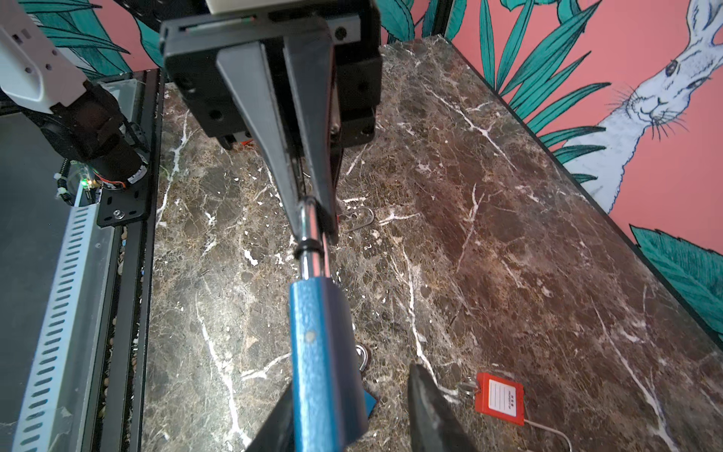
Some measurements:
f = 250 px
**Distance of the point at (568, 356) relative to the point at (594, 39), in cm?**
46.4 centimeters.

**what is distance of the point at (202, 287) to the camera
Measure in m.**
0.360 meters.

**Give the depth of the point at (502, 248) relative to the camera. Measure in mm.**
396 millimeters.

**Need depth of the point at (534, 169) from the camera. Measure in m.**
0.472 meters.

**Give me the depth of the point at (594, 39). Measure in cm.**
41.2 centimeters.

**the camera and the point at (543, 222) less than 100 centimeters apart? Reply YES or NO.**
YES.

